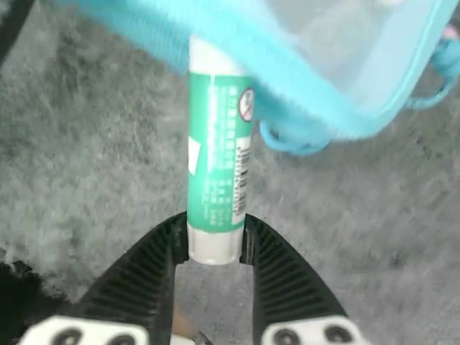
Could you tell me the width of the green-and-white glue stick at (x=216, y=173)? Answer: 2 centimeters
